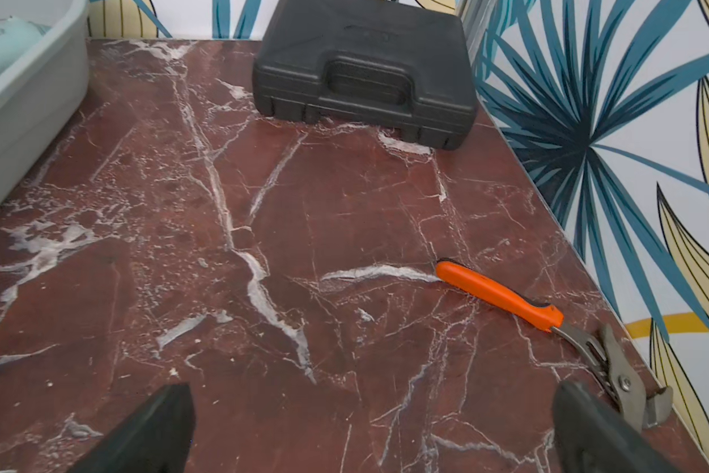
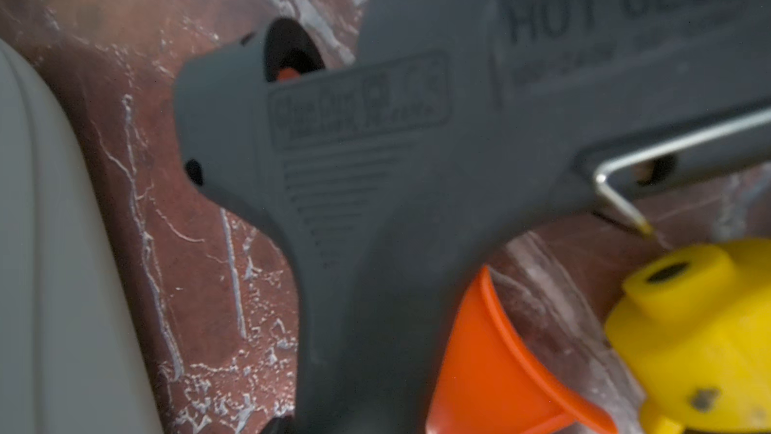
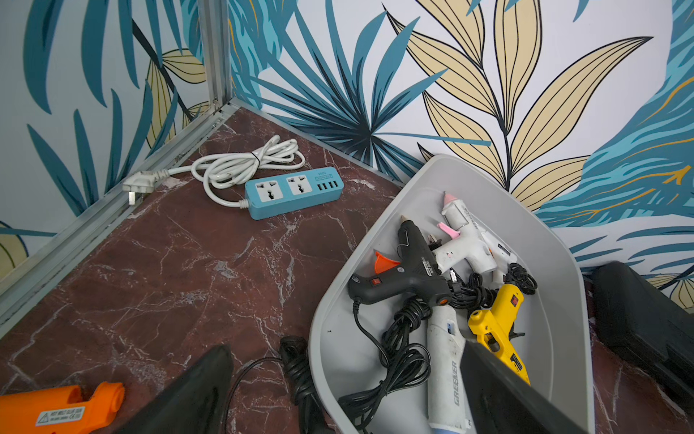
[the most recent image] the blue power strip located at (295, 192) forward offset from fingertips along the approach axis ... 29.7 centimetres.
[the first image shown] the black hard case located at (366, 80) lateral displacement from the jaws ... 0.8 centimetres to the left.
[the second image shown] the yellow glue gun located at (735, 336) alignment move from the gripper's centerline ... 5.7 centimetres to the right; 5.1 centimetres up.
